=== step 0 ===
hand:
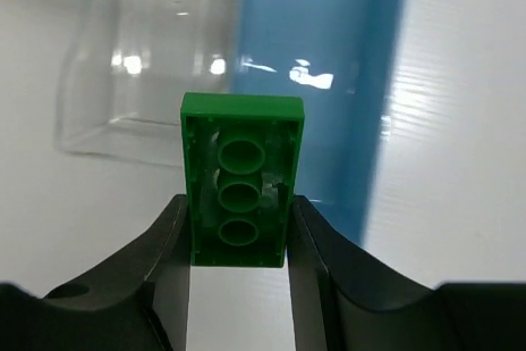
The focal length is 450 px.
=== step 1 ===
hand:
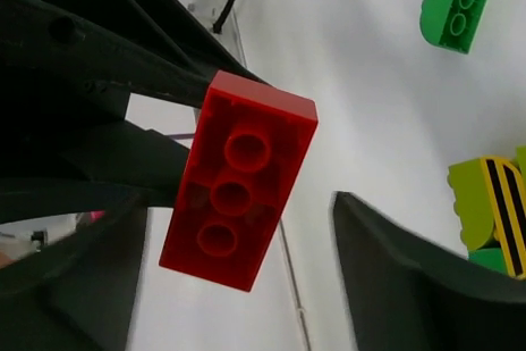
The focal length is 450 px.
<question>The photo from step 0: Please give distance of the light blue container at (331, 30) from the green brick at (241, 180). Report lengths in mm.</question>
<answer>165mm</answer>
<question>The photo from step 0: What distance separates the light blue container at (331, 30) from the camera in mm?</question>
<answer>262mm</answer>
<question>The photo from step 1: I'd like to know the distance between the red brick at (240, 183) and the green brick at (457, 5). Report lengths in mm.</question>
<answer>203mm</answer>
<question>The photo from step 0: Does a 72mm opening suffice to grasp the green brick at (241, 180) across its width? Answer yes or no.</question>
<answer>yes</answer>
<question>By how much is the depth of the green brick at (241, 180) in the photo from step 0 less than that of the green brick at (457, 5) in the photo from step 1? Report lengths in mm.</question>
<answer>139mm</answer>
